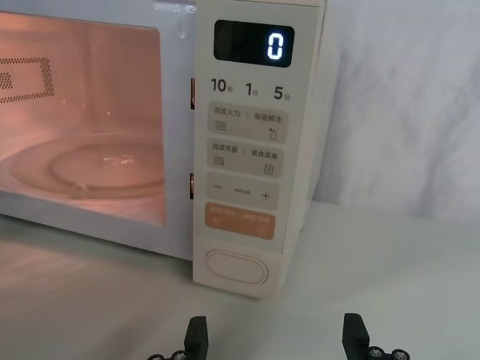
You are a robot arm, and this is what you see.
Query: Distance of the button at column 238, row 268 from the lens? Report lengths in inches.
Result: 12
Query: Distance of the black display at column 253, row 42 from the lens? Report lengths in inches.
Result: 9
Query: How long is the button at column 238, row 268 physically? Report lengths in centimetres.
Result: 6
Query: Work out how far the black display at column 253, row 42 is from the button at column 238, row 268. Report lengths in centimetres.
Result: 18
